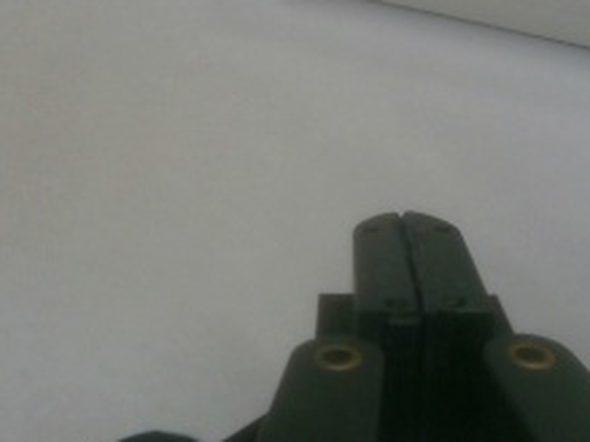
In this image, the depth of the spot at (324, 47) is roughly 0.23 meters.
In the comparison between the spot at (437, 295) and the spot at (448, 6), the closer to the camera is the spot at (437, 295).
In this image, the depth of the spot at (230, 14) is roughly 0.25 meters.
